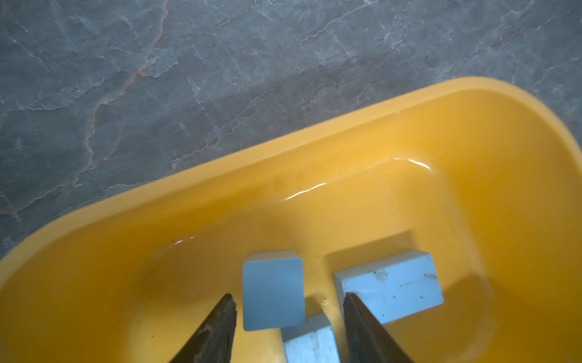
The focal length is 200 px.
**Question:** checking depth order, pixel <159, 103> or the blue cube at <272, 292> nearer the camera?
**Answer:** Pixel <159, 103> and the blue cube at <272, 292> differ in depth, and the closer of them is the blue cube at <272, 292>.

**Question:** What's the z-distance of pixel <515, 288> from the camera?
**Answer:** The z-distance from the camera to pixel <515, 288> is 11.9 centimetres.

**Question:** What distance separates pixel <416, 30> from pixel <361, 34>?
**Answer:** The distance of pixel <416, 30> from pixel <361, 34> is about 4.9 centimetres.

